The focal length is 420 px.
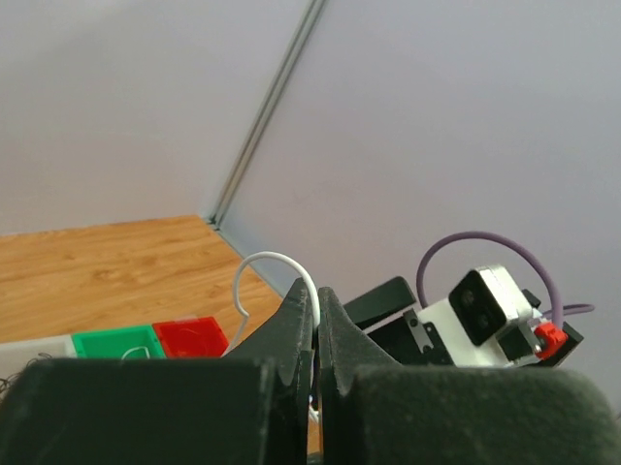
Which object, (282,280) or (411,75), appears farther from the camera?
(282,280)

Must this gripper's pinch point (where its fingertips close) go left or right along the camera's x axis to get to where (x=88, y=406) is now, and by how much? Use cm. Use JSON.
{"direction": "left", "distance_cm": 1.9}

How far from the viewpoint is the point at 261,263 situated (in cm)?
117.3

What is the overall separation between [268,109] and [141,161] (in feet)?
1.158

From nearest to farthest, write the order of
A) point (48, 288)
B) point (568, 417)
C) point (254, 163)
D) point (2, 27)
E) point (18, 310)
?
point (568, 417) → point (2, 27) → point (18, 310) → point (48, 288) → point (254, 163)

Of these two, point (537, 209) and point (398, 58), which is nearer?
point (537, 209)

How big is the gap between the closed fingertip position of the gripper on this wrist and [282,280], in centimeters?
100.4

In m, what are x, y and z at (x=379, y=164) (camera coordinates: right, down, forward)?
(0.159, -0.156, 0.959)

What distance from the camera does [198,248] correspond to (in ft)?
3.491

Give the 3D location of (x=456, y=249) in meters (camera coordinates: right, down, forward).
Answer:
(0.310, 0.036, 0.882)

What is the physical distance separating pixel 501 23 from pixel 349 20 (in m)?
0.334

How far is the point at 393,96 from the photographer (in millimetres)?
922

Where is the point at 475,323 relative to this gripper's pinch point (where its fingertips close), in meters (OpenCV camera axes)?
(0.105, 0.039, 0.119)

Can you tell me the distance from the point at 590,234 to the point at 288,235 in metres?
0.681

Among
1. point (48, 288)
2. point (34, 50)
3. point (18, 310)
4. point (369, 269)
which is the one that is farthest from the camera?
point (369, 269)

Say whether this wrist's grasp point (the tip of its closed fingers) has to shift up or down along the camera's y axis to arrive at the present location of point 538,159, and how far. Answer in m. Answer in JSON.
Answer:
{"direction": "up", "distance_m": 0.157}

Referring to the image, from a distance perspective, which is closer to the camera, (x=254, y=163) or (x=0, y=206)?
(x=0, y=206)

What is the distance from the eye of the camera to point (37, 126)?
0.718 meters

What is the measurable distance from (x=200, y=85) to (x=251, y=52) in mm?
146

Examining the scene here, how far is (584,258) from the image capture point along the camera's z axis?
752mm

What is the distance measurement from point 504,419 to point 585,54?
0.890 metres

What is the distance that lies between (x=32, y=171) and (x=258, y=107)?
543 millimetres

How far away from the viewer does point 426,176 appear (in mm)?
902

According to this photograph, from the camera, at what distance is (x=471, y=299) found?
27.1cm

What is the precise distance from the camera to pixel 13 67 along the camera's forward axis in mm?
636

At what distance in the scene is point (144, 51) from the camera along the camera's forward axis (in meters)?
0.770

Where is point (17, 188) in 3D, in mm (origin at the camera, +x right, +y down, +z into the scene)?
(-531, -80, 761)
